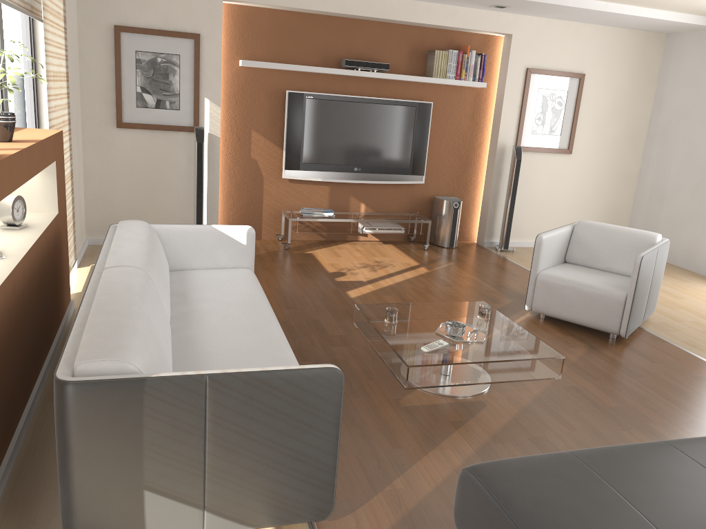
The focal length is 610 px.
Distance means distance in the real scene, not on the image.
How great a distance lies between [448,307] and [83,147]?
3.75 m

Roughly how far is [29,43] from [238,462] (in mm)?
3879

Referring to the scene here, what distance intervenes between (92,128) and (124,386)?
4.34 meters

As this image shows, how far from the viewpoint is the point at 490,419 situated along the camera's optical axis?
10.3 ft

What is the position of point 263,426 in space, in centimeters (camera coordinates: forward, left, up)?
(204, 30, -54)

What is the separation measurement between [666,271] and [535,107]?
226cm

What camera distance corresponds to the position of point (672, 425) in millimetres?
3236

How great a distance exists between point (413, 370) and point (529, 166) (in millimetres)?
4418

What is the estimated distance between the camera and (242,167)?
6273 mm

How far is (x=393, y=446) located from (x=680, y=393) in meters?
1.93

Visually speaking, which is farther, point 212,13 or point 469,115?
point 469,115

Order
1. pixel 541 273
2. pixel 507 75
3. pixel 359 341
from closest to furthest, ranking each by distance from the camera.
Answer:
pixel 359 341, pixel 541 273, pixel 507 75

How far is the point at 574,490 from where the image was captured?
6.63 ft

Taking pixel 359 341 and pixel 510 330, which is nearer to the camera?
pixel 510 330

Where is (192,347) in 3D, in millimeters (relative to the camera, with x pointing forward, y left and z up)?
(2824, 740, -384)

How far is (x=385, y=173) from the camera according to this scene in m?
6.63

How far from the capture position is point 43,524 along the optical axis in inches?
85.3

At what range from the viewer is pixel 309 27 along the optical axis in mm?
6084

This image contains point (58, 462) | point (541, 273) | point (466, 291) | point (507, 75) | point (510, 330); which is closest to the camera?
point (58, 462)

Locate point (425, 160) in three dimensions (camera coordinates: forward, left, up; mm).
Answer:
(6725, -792, 1141)

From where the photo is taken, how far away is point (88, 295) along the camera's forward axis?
2.56 metres

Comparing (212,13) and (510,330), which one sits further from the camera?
(212,13)

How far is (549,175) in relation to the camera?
7.05 metres
